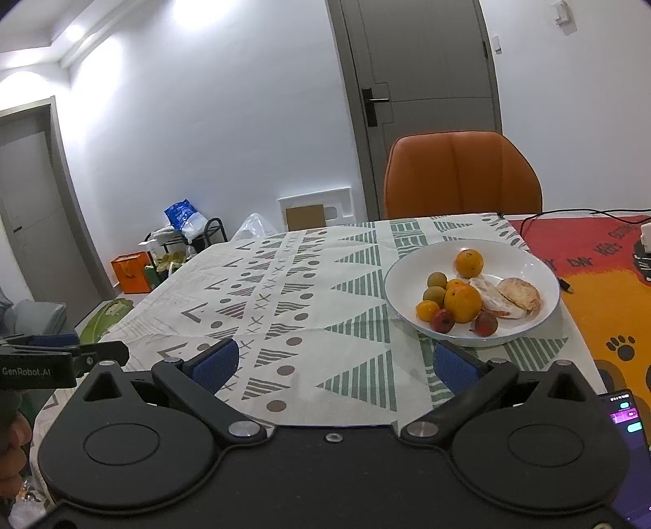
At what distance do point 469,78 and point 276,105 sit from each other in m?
1.169

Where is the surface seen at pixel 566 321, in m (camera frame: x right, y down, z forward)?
(0.253, 0.057, 0.256)

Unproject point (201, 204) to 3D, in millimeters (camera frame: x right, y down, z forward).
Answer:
(-958, -462, 2010)

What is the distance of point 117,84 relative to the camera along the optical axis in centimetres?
160.7

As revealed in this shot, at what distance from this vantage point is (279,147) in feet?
5.779

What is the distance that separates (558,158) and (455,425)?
1.369 meters

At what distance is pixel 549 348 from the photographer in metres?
0.243

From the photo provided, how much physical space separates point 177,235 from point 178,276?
166.1cm

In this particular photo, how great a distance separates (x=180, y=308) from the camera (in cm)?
45.3

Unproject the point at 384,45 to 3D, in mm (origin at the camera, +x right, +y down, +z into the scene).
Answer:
(288, -1272, 1376)

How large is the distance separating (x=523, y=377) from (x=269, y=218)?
2012 millimetres

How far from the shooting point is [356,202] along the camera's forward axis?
6.090ft

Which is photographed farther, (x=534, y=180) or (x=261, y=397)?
(x=534, y=180)

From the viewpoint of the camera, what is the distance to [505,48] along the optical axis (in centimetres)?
108.0

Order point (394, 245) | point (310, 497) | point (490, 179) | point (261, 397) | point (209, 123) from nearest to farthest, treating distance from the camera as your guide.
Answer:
point (310, 497) < point (261, 397) < point (394, 245) < point (490, 179) < point (209, 123)

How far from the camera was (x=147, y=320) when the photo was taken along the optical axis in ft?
1.436

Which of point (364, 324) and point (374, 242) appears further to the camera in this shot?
point (374, 242)

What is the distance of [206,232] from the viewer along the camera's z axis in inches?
76.13

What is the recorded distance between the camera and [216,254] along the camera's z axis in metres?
0.651

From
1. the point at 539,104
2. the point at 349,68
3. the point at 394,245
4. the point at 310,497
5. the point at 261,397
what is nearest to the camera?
the point at 310,497

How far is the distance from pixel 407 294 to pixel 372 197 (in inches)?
60.86

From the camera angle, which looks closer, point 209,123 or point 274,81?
point 274,81

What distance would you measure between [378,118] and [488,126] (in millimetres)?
671
